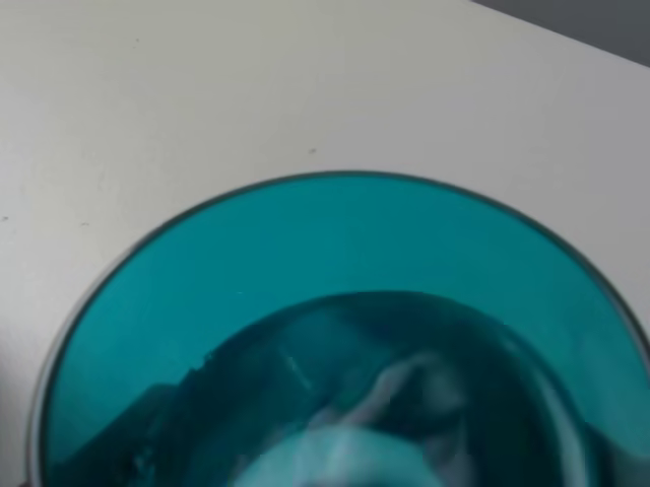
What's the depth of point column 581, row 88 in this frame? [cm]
In camera coordinates, point column 581, row 88 has a depth of 30 cm.
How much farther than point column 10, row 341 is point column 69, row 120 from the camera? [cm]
The difference in camera distance, point column 69, row 120 minus point column 10, row 341, is 9 cm.
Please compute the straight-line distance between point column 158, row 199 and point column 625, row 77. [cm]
The segment joining point column 158, row 199 and point column 625, row 77 has a length of 23 cm.
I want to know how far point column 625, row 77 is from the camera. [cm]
The distance from the camera to point column 625, row 77 is 30 cm.
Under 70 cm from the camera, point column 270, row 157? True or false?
true
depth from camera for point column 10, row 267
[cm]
The range from the camera to point column 10, row 267 is 23 cm.
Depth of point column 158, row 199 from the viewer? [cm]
Point column 158, row 199 is at a depth of 25 cm.
